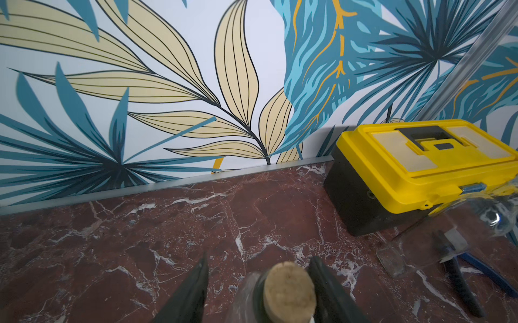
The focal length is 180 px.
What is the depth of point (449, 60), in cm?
49.6
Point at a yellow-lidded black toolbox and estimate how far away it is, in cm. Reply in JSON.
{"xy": [405, 167], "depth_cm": 29.9}
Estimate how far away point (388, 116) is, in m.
0.577
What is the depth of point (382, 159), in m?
0.309
